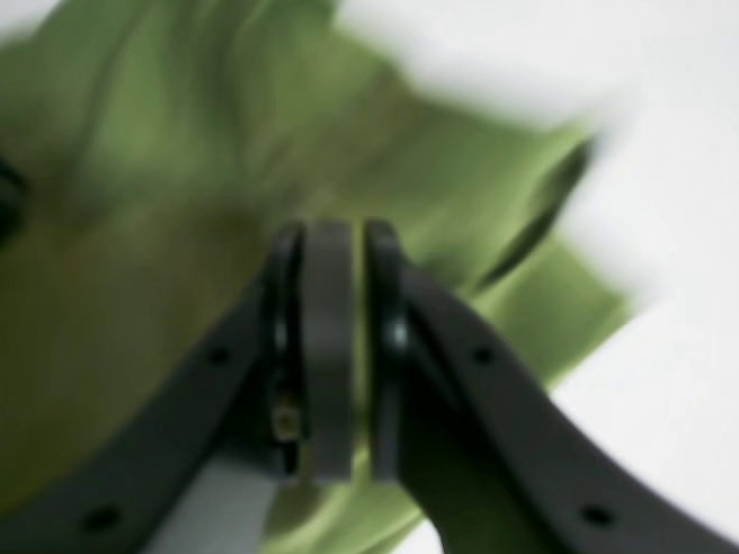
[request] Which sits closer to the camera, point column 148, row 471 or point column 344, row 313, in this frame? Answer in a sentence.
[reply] For point column 148, row 471 versus point column 344, row 313, closer to the camera is point column 148, row 471.
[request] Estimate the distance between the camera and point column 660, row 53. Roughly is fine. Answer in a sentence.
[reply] The depth of point column 660, row 53 is 246 mm.
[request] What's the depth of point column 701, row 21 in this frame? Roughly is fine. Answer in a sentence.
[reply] The camera depth at point column 701, row 21 is 252 mm.
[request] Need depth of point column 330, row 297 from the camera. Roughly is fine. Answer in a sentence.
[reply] From where the picture was taken, point column 330, row 297 is about 93 mm away.
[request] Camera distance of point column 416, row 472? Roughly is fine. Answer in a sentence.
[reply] From the viewpoint of this photo, point column 416, row 472 is 95 mm away.
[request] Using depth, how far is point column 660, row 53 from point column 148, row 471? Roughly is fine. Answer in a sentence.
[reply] The distance separating point column 660, row 53 and point column 148, row 471 is roughly 251 mm.
